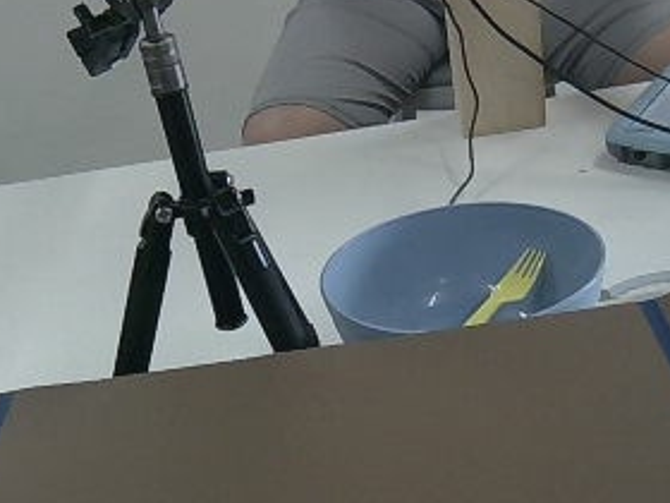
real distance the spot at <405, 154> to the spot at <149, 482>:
70.2 centimeters
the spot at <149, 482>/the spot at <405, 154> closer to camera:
the spot at <149, 482>
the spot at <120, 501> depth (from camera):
57.1 centimeters
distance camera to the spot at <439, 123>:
129.0 centimeters
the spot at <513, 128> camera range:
123.1 centimeters
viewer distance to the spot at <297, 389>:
64.0 centimeters
